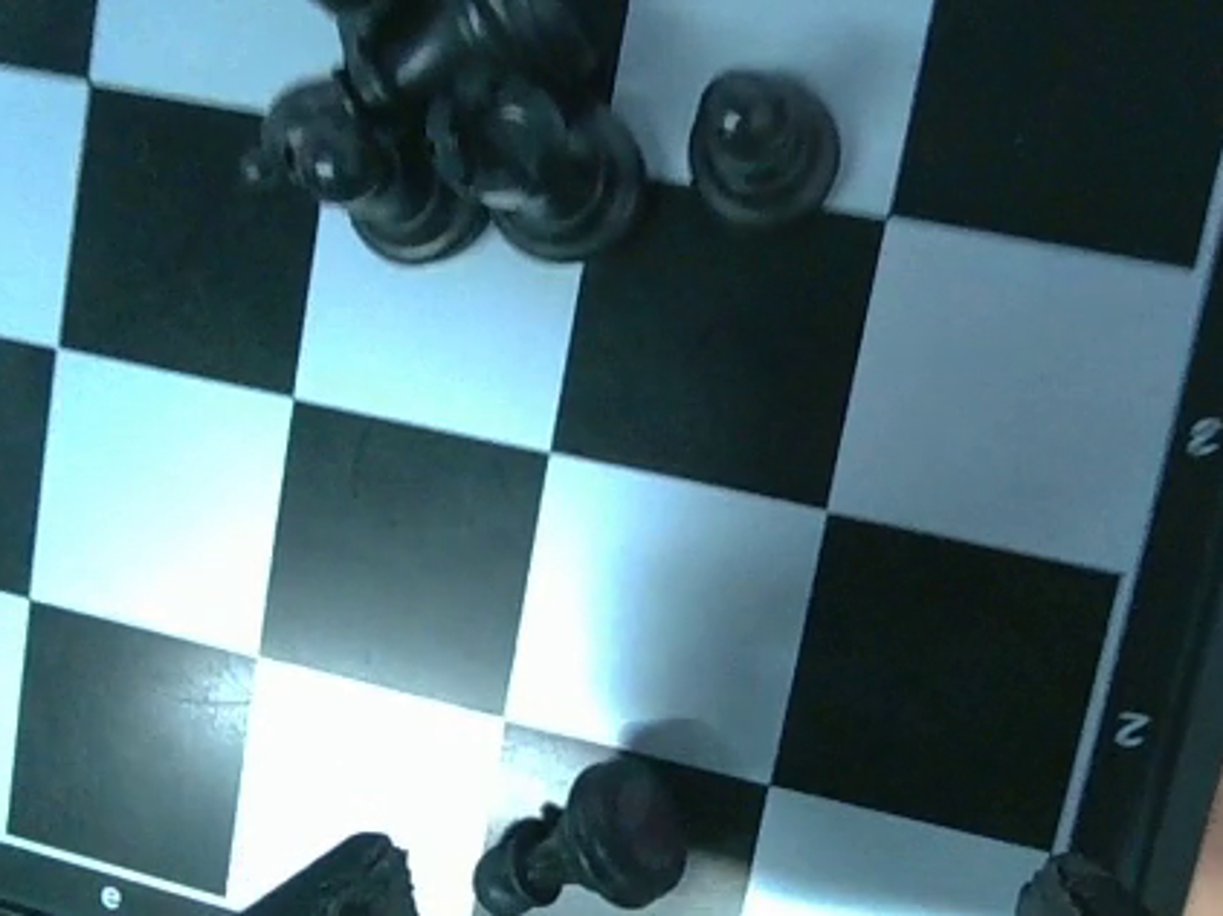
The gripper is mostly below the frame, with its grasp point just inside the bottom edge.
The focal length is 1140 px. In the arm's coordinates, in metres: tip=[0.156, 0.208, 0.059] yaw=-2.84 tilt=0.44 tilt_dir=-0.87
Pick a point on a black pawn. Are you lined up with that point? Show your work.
Black pawn: pixel (612, 844)
Where the gripper would land: (782, 773)
Error right in the picture: about -0.016 m
Error up in the picture: about -0.004 m
Picture right, in the arm's axes = (cos(yaw), sin(yaw)) = (cos(-2.84), sin(-2.84)) = (-0.955, -0.297)
Picture up, in the arm's axes = (-sin(yaw), cos(yaw)) = (0.297, -0.955)
Move = error right * picture right + error up * picture up = -0.016 * (-0.955, -0.297) + (-0.004) * (0.297, -0.955) = (0.014, 0.009) m
New position = tip + move = (0.156, 0.208) + (0.014, 0.009) = (0.170, 0.217) m
Length of the move = sqrt(0.014^2 + 0.009^2) = 0.017 m
Lined up (within 0.02 m)? 0.017 < 0.02, so yes
